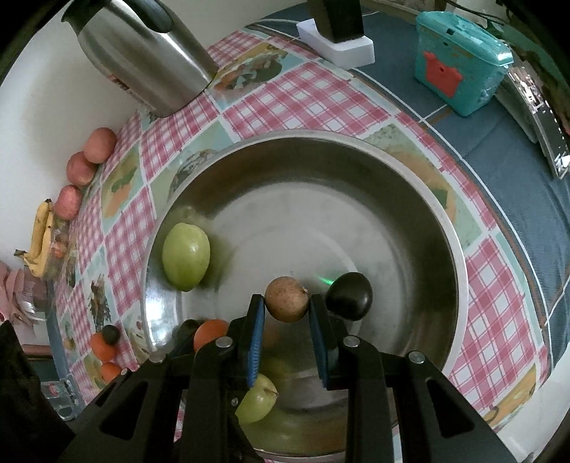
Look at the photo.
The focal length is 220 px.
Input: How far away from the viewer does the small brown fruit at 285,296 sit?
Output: 4.6 inches.
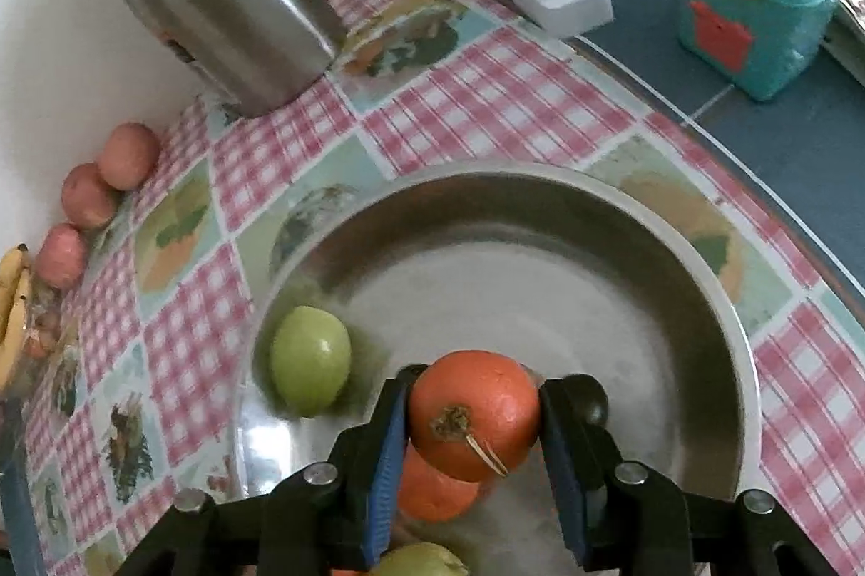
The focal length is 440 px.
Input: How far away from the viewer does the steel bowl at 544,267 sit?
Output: 7.8 inches.
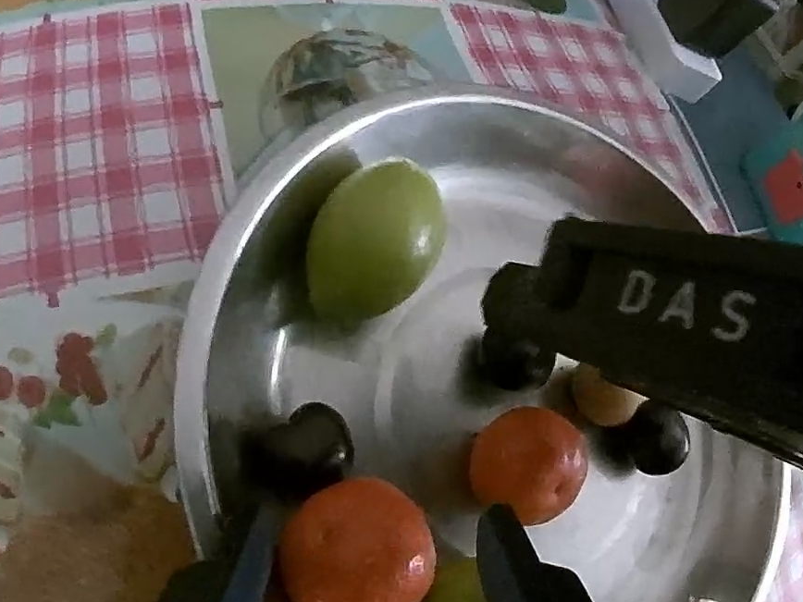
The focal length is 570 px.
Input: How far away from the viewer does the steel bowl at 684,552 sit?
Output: 7.7 inches.
